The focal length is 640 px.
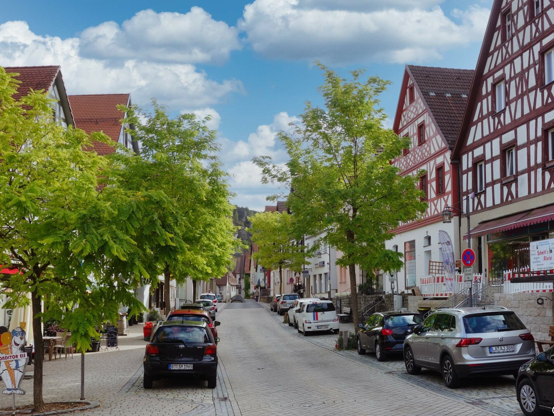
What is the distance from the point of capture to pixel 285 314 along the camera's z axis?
42041 mm

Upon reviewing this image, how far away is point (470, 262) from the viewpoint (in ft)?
61.0

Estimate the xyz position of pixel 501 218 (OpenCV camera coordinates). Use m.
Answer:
(8.84, 0.43, 25.31)

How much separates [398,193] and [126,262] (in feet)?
43.5

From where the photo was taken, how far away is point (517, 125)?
80.6ft

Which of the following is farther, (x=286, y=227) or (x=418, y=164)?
(x=418, y=164)

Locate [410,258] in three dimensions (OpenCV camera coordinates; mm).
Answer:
(7415, 2789, 35596)

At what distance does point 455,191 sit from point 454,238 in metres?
2.26

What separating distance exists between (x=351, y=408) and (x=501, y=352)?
3610 mm

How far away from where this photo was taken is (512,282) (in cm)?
1887

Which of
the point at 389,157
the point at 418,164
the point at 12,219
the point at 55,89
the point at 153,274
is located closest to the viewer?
the point at 12,219

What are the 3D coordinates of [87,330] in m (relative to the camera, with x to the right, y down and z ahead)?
(-3.14, 2.03, 10.57)

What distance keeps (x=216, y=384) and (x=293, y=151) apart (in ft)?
38.0

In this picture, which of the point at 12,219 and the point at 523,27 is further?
the point at 523,27

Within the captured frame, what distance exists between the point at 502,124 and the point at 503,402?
1656 centimetres

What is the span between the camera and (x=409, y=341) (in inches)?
628

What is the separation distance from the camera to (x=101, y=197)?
1112 cm

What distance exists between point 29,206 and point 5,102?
121 inches

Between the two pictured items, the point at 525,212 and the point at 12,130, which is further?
the point at 525,212

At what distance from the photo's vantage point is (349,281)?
4960 cm

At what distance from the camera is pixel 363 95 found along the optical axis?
76.9ft

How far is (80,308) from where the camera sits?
36.2 feet

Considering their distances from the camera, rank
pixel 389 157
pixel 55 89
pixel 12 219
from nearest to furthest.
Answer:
pixel 12 219
pixel 389 157
pixel 55 89
